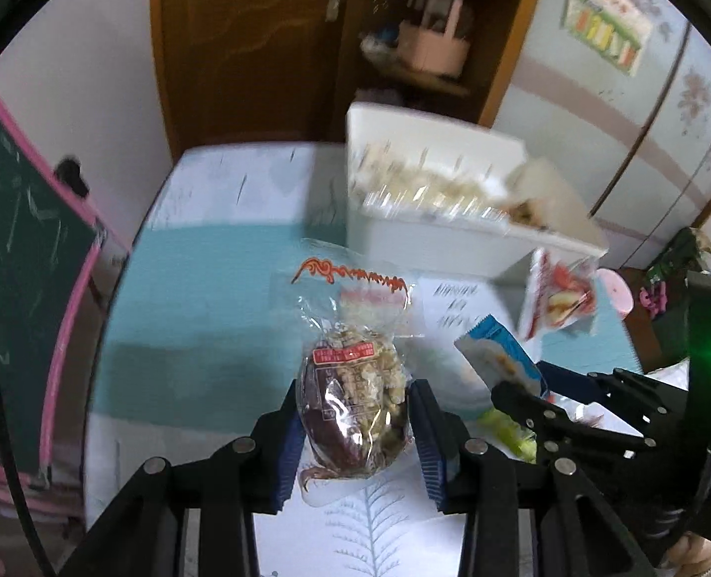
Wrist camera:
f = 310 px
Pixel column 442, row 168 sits forty-six centimetres from the camera.
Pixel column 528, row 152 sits eighty-seven centimetres from the camera.
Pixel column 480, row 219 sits twenty-four centimetres from the camera.
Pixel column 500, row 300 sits thirty-one centimetres from the camera.
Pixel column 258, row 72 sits one hundred eight centimetres from the camera.
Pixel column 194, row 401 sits twenty-one centimetres from the camera.
